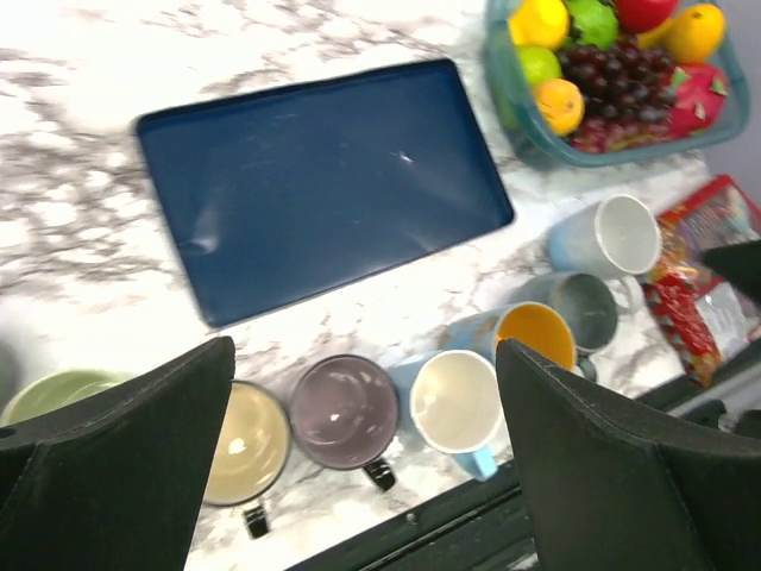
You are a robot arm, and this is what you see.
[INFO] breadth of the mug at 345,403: 8.7cm.
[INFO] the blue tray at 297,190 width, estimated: 21.7cm.
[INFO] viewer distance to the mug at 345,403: 42.0cm.
